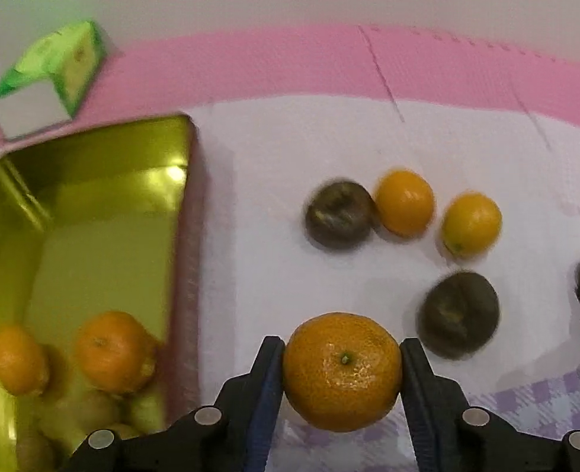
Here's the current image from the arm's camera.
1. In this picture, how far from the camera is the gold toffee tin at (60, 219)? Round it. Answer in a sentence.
The scene depth at the gold toffee tin at (60, 219) is 23cm.
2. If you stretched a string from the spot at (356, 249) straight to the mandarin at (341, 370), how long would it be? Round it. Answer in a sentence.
The vector from the spot at (356, 249) to the mandarin at (341, 370) has a length of 12cm.
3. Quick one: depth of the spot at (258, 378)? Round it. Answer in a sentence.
In this image, the depth of the spot at (258, 378) is roughly 9cm.
